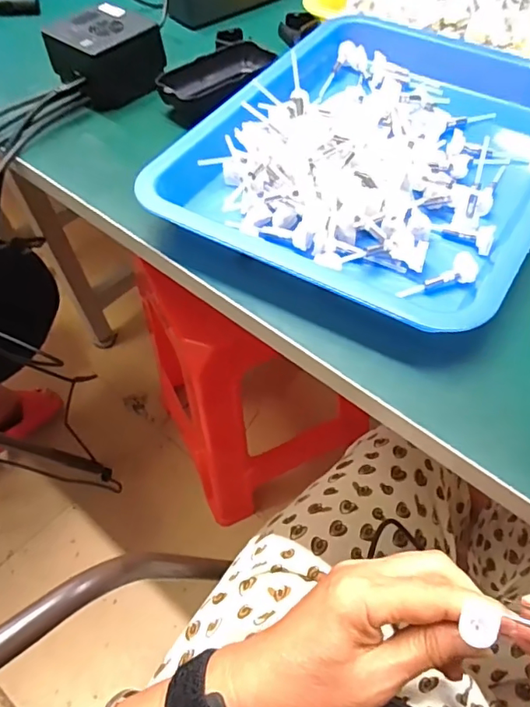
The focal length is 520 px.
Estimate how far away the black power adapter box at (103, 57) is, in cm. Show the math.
Endpoints: (53, 71), (160, 27)
Actual size ~ 10.3 cm
Apparent size = sqrt((160 - 53)**2 + (71 - 27)**2) = 116 px
Depth = focal length * actual size / apparent size = 520 * 10.3 / 116 = 46.2 cm
